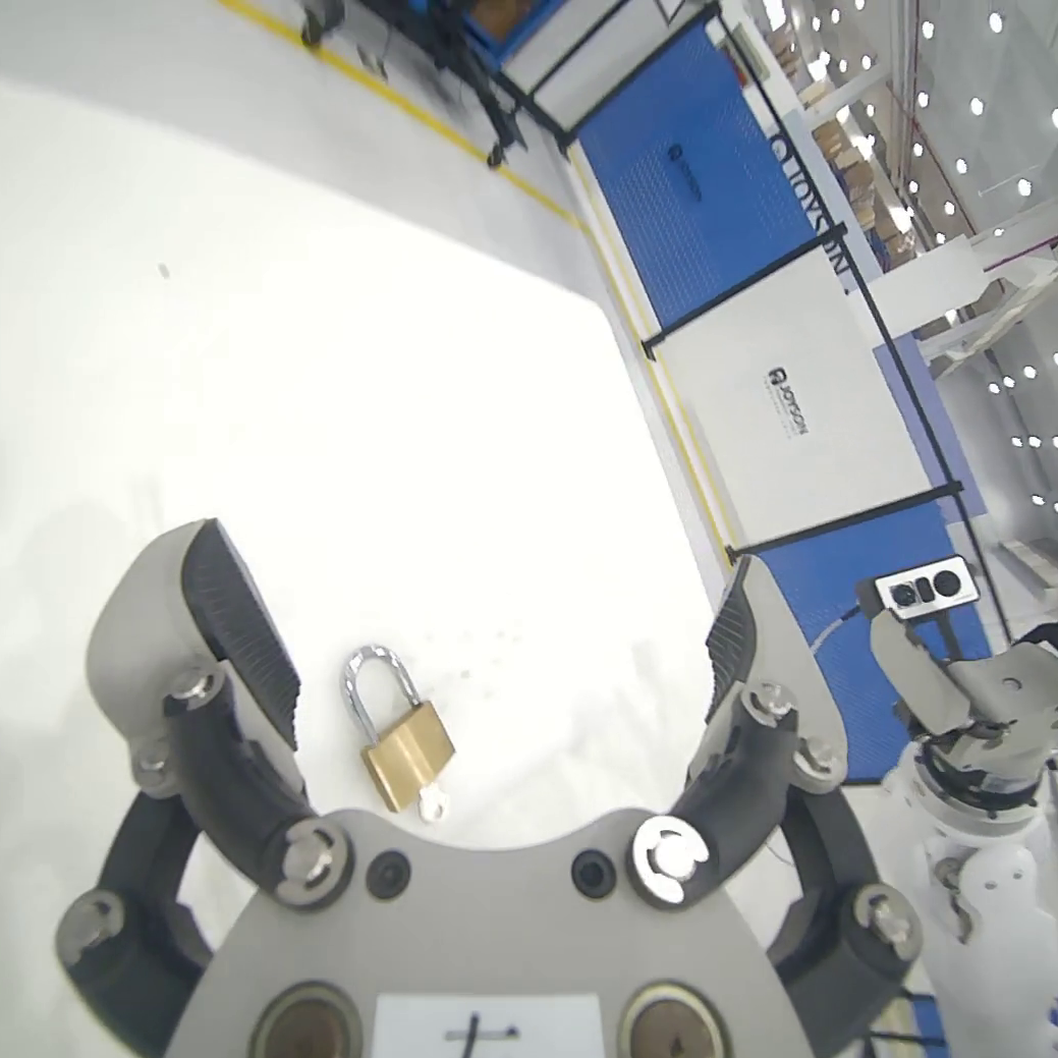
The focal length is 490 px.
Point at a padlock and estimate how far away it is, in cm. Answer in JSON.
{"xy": [402, 760], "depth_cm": 23.4}
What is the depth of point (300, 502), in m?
0.243
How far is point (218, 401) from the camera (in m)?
0.225
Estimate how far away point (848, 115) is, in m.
5.173
